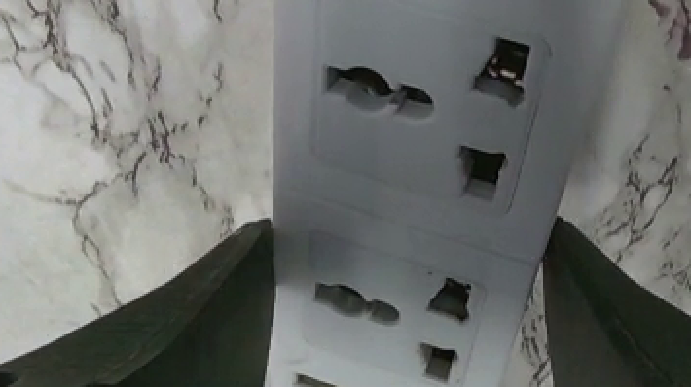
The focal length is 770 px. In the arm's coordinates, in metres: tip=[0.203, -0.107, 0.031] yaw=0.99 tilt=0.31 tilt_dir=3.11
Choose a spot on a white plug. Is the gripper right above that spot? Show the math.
White plug: pixel (448, 6)
Spot straight below the gripper: (409, 238)
Gap right in the image ≈ 0.010 m
Gap up in the image ≈ 0.057 m
Image right, in the arm's axes = (cos(yaw), sin(yaw)) = (cos(0.99), sin(0.99)) = (0.549, 0.836)
Image up, in the arm's axes = (-sin(yaw), cos(yaw)) = (-0.836, 0.549)
Move = gap right * image right + gap up * image up = 0.010 * (0.549, 0.836) + 0.057 * (-0.836, 0.549) = (-0.042, 0.040) m
New position = tip + move = (0.203, -0.107) + (-0.042, 0.040) = (0.161, -0.067) m
Distance to move = sqrt((-0.042)^2 + 0.040^2) = 0.058 m
Lined up (within 0.02 m)? 0.058 >= 0.02, so no
